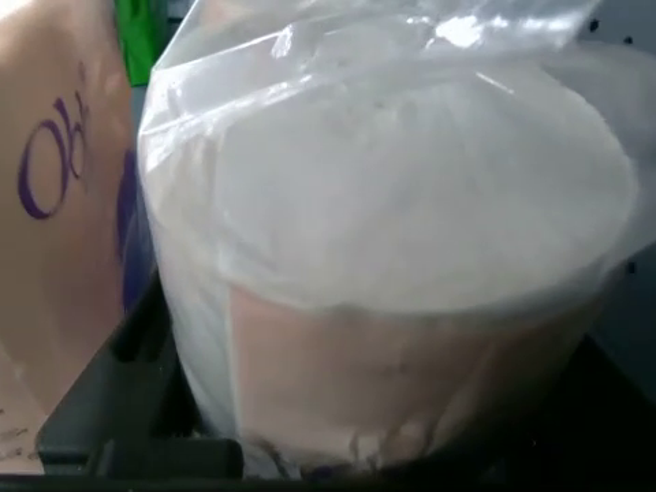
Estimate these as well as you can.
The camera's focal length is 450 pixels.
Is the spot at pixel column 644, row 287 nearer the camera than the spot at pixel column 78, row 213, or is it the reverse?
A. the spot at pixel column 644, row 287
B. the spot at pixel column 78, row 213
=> B.
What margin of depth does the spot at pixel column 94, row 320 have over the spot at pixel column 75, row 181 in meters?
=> 0.020 meters
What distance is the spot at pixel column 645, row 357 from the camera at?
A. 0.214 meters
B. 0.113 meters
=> A.
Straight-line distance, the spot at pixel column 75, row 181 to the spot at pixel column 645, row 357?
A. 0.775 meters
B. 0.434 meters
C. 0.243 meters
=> C.
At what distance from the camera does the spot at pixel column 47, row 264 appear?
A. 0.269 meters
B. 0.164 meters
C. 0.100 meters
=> C.
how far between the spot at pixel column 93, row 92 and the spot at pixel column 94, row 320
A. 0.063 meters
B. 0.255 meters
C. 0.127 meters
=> A.
